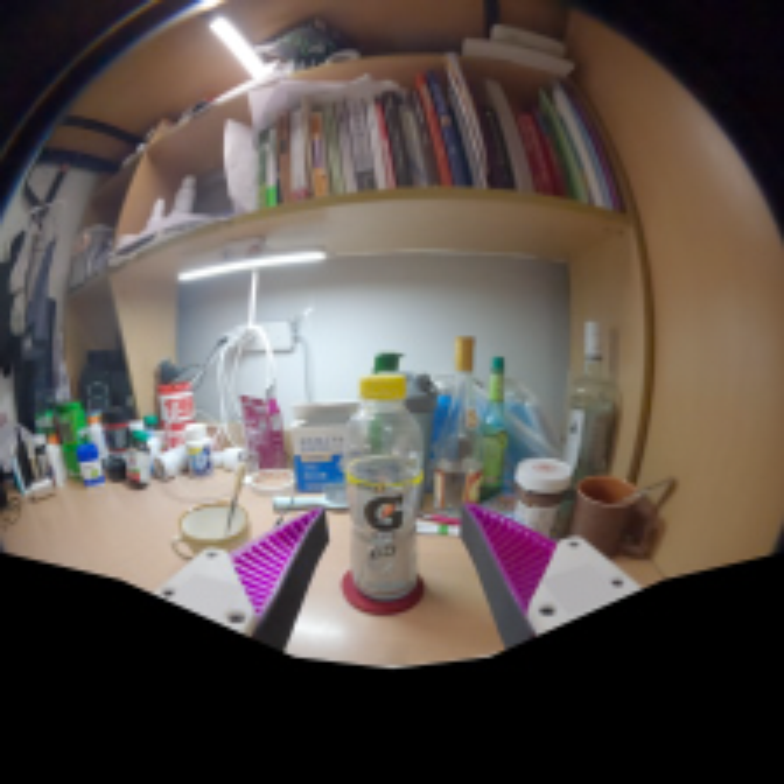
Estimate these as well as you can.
(1) How far are the bottle at [383, 456] and the cup at [201, 526] from each other, in centimeters? Tell me briefly.
Solution: About 27.9 cm apart.
(2) How far does the camera sit from the cup at [201, 526], in centimeters? Tell me briefly.
Solution: 30.7 cm.
(3) Is the bottle at [383, 456] more than 2.7 cm wide, edge to edge? Yes or no?
Solution: Yes.
(4) How much distance separates the camera from the bottle at [383, 456], in centimeters? Tell me briefly.
Solution: Close to 23.9 cm.
